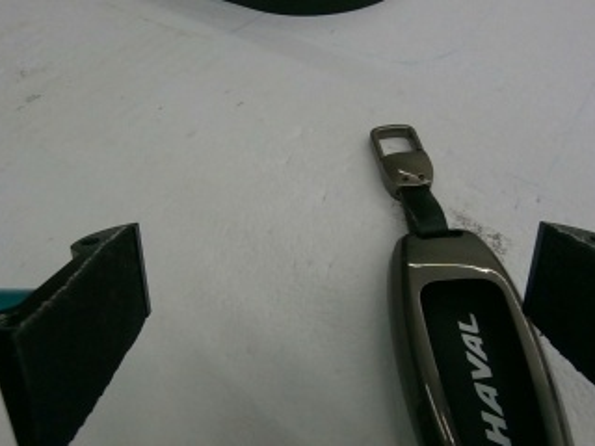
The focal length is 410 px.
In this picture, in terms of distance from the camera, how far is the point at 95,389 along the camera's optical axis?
70 mm

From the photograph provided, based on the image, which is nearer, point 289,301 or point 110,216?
point 289,301

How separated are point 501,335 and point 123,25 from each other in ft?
0.984

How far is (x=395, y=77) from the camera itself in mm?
223

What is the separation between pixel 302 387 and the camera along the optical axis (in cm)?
12.7

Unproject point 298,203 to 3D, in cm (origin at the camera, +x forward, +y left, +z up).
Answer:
(17.3, 0.0, 0.8)

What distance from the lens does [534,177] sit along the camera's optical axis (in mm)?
173

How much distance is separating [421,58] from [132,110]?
0.542ft

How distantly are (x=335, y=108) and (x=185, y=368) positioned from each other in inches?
5.66

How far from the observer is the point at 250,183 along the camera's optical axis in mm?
181

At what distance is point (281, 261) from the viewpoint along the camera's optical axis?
155 millimetres

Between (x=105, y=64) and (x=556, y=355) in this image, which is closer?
(x=556, y=355)

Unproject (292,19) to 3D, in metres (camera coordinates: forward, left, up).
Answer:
(0.270, 0.003, 0.137)

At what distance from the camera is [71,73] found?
24.9 centimetres

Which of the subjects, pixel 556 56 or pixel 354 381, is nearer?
pixel 354 381

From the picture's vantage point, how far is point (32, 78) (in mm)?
248

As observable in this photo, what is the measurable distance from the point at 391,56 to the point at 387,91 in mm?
34
